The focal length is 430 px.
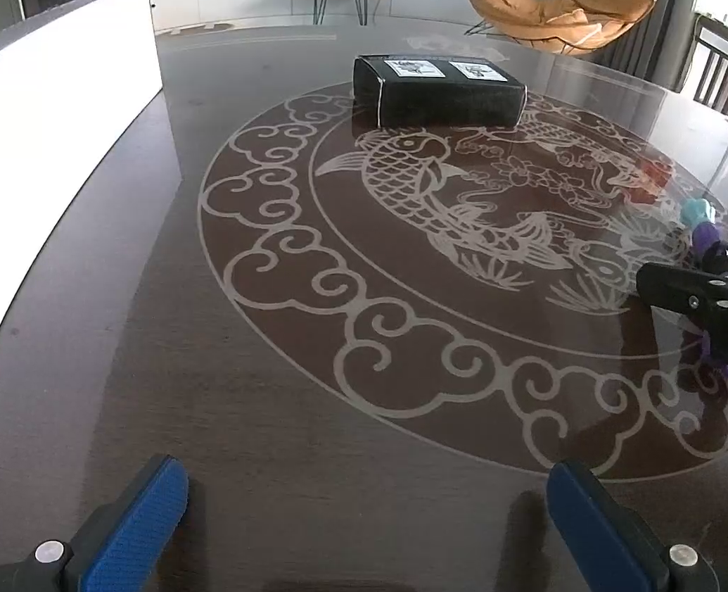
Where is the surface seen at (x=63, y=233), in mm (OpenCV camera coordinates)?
(-138, -32, 166)

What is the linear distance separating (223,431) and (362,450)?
0.04 m

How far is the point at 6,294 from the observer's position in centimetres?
13.3

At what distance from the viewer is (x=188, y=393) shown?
11.7 centimetres

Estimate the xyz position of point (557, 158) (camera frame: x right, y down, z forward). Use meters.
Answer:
(0.122, -0.090, 0.249)

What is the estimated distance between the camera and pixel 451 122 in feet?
0.85

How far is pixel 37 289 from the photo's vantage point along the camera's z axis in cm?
14.2

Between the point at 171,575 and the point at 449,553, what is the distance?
0.226 ft

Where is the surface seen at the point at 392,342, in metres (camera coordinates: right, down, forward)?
(0.009, 0.014, 0.133)

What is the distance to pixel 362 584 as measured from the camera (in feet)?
0.28

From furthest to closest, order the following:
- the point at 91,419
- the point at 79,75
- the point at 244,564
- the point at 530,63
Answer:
the point at 530,63, the point at 79,75, the point at 91,419, the point at 244,564

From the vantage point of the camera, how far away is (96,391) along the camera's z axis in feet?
0.38

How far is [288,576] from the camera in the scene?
8.5 cm

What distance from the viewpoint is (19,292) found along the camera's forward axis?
0.14 metres

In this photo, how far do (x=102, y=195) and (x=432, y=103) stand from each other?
0.19 m

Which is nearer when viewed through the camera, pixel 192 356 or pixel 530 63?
pixel 192 356

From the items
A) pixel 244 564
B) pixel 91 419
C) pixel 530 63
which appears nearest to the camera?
pixel 244 564

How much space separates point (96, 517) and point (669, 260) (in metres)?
0.25

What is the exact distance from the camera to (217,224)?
6.65 inches

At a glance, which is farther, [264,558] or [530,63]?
[530,63]

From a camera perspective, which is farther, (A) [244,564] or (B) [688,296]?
(B) [688,296]

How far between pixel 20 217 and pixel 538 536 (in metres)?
0.22

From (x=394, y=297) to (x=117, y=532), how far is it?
0.356ft
